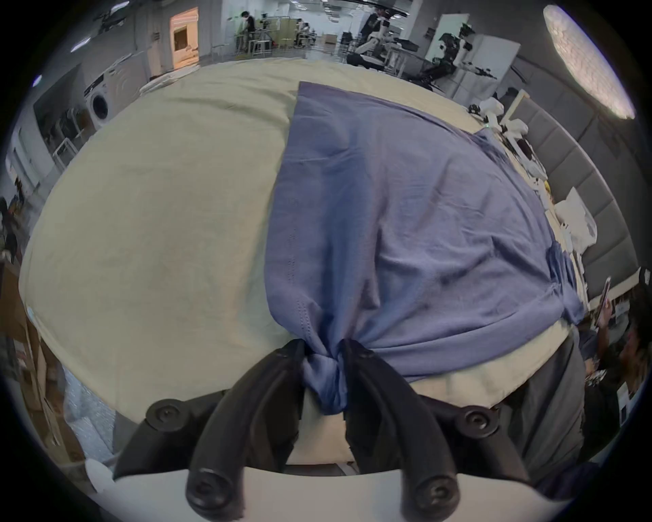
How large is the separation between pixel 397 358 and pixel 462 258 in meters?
0.111

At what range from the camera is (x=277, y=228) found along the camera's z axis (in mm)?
141

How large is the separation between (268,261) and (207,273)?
4.5 cm

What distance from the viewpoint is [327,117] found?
21.3 centimetres

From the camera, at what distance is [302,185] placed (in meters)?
0.162

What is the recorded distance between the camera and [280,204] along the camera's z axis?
0.150 metres

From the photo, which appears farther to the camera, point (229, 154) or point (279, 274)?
point (229, 154)

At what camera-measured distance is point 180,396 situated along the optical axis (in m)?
0.085

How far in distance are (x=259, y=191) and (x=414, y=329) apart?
0.165 m

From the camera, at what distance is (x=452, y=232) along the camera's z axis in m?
0.166

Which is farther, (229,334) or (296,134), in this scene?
(296,134)

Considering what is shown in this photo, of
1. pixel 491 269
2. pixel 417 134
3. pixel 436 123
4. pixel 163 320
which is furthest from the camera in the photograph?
pixel 436 123

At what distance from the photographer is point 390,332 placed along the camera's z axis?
12.5cm

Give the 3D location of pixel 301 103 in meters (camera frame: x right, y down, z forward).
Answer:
(-0.038, -0.246, 0.232)

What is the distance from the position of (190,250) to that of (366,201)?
0.471 feet

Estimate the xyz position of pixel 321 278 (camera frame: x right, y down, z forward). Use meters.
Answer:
(-0.003, 0.011, 0.131)

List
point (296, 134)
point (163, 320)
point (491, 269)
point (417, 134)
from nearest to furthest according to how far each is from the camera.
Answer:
point (163, 320), point (491, 269), point (296, 134), point (417, 134)

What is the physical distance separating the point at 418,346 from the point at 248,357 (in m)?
0.118

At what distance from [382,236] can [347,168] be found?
0.078 meters

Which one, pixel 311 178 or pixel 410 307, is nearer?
pixel 410 307

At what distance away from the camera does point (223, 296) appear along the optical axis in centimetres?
11.7

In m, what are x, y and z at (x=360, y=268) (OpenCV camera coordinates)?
(0.023, 0.005, 0.128)

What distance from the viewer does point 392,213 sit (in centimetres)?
16.3
